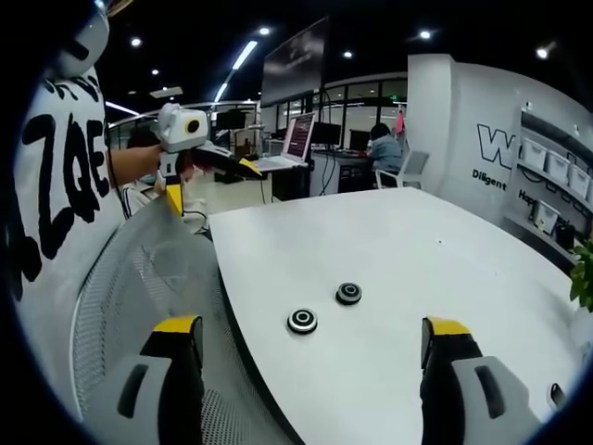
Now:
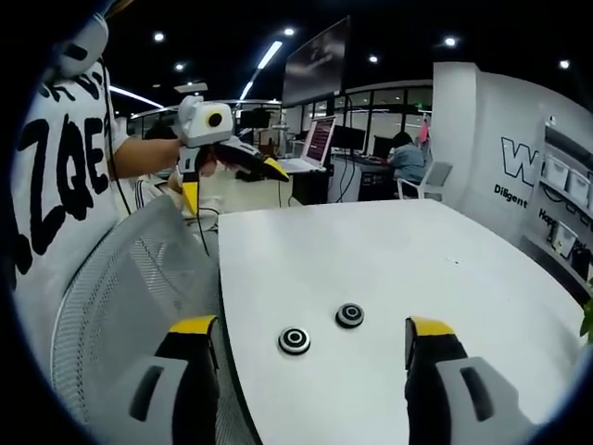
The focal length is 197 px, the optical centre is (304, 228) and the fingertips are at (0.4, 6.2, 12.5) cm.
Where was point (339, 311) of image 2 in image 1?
[339, 289]
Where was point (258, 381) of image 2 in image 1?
[275, 363]
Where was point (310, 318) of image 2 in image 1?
[313, 298]
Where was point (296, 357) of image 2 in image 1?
[305, 336]
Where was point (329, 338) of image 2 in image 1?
[333, 316]
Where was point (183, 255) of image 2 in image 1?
[180, 255]
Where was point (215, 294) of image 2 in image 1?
[215, 288]
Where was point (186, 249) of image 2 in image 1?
[183, 250]
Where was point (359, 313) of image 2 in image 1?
[357, 291]
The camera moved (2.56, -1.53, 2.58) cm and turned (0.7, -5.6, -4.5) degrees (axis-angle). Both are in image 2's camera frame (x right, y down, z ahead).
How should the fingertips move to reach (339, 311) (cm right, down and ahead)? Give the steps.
Same point in image 1: (339, 289)
Lens distortion: too large to triangulate
Depth ≈ 28.4 cm
Right of the camera ≈ 5.4 cm
Down from the camera ≈ 12.9 cm
From the fingertips = (right, down, depth) − fingertips = (5.4, 12.9, 28.4) − (0.4, 6.2, 12.5) = (5.0, 6.7, 15.9) cm
Between the fingers? no
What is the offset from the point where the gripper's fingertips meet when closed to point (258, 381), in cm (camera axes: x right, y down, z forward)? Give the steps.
Same point in image 1: (275, 363)
Lens distortion: too large to triangulate
Depth ≈ 18.6 cm
Right of the camera ≈ -5.7 cm
Down from the camera ≈ 19.1 cm
From the fingertips = (right, down, depth) − fingertips = (-5.7, 19.1, 18.6) − (0.4, 6.2, 12.5) = (-6.1, 12.9, 6.1) cm
Between the fingers? no
